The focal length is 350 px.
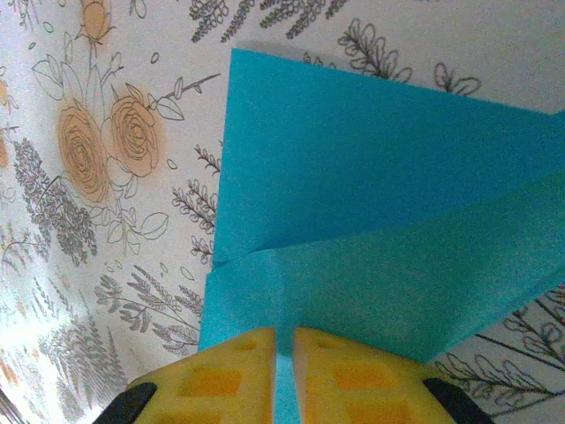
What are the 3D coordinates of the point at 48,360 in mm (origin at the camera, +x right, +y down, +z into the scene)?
(-186, 117, 268)

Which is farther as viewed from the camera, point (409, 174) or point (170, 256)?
point (170, 256)

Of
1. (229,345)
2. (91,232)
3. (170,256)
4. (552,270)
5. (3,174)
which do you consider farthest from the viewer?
(3,174)

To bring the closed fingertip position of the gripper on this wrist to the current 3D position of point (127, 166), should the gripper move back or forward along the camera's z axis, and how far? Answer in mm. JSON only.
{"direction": "forward", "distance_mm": 26}

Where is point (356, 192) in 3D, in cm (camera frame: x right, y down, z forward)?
(1.4, -0.4, 6.7)

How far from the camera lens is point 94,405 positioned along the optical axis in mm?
225

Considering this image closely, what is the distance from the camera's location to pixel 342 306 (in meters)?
0.077

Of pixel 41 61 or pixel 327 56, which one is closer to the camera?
pixel 327 56

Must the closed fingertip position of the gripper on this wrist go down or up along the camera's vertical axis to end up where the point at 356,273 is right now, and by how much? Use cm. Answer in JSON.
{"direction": "up", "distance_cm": 2.3}

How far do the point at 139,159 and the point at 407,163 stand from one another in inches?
3.50

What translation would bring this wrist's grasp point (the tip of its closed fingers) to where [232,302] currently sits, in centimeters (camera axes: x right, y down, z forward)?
(-1.6, -0.9, 0.7)

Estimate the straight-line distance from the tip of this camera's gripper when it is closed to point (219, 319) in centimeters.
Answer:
2.5

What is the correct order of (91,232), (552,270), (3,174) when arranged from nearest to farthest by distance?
(552,270) → (91,232) → (3,174)

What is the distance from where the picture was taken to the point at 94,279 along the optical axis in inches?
6.56

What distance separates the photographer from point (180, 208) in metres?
0.108

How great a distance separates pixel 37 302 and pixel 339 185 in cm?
26.2

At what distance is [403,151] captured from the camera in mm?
60

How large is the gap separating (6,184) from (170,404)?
21.8 centimetres

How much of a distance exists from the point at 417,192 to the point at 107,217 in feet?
0.408

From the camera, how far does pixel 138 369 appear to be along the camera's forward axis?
165mm

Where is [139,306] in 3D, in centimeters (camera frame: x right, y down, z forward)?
(-6.1, 4.0, 14.4)

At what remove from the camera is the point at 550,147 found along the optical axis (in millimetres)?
49

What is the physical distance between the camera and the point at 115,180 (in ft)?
0.418

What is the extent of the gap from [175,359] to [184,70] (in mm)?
110

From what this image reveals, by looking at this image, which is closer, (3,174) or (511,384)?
(511,384)

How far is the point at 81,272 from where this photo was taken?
174mm

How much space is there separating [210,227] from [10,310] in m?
0.311
